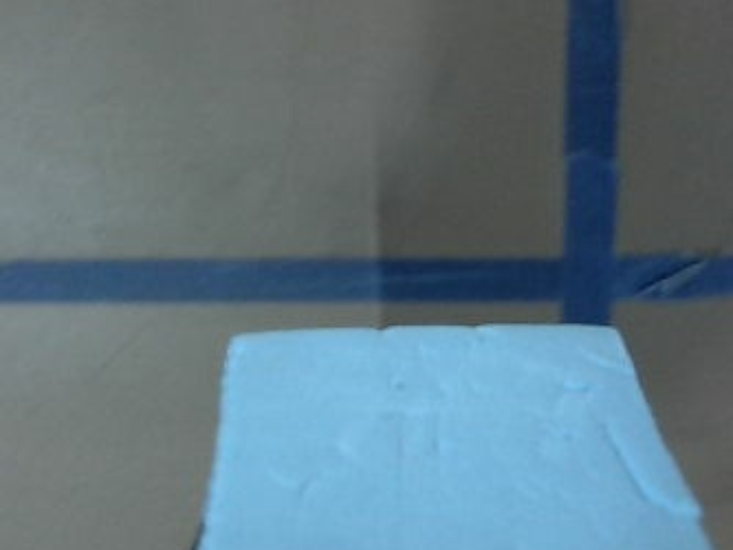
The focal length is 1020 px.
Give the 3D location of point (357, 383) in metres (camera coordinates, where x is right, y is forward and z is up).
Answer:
(-0.001, 0.147, -0.015)

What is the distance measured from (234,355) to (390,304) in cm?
6.2

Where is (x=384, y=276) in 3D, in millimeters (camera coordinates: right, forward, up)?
(4, 209, 0)

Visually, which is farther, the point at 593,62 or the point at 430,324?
the point at 430,324

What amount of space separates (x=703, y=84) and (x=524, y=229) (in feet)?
0.14

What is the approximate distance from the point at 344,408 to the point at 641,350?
94 millimetres

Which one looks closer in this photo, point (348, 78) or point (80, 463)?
point (348, 78)

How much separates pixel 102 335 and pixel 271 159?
5.4 centimetres

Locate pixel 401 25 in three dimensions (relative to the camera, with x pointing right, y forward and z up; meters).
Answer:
(0.007, 0.187, 0.046)

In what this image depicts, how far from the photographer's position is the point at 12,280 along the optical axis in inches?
8.32

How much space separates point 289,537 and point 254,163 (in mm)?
95

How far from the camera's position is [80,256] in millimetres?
209

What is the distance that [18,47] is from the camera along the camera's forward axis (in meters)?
0.19

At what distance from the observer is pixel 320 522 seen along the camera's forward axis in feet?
0.40

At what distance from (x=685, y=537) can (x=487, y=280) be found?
3.70 inches

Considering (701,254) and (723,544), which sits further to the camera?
(723,544)

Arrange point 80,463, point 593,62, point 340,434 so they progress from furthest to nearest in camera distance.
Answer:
1. point 80,463
2. point 593,62
3. point 340,434

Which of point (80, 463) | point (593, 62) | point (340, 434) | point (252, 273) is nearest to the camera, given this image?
point (340, 434)

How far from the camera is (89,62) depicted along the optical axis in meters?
0.19

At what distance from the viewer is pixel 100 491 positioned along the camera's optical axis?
9.18 inches

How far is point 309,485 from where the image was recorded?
0.13 meters

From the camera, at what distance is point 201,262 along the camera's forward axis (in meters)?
0.21

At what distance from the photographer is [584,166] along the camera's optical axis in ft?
0.65
